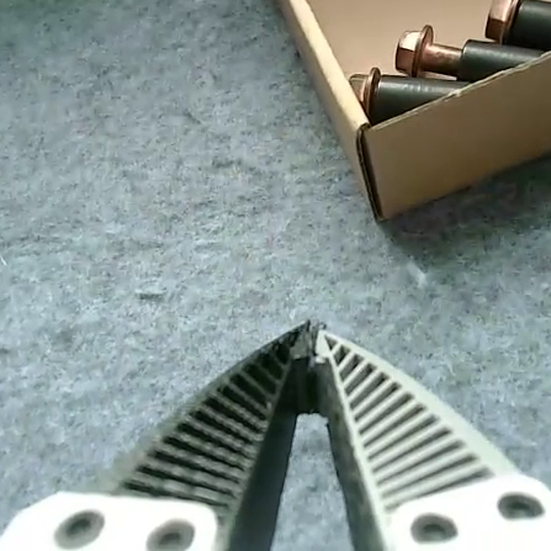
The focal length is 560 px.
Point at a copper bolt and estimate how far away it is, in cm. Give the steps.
Position in the image: (419, 57)
Edge pixels: (396, 50), (460, 50)
Size in pixels = 460 - 396 = 64 px
Physical size ≈ 2.2 cm
Distance = focal length × physical size / size in pixels = 560 × 2.2 / 64 = 19.2 cm
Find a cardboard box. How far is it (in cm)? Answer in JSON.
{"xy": [348, 9], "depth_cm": 23.1}
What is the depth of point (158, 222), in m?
0.208
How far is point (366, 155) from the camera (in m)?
0.156
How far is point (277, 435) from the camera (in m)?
0.104
